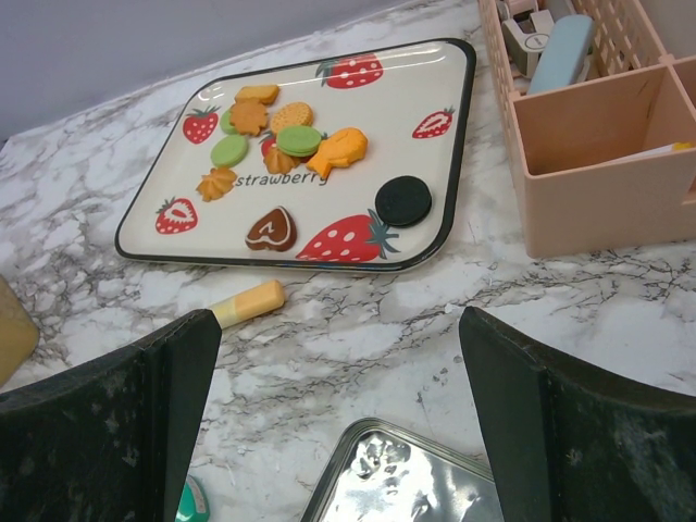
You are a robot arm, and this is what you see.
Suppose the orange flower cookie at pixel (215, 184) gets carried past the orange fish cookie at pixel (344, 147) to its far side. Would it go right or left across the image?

right

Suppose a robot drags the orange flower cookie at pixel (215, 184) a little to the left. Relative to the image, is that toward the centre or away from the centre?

away from the centre

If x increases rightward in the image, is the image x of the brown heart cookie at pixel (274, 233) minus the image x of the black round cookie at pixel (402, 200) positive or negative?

negative

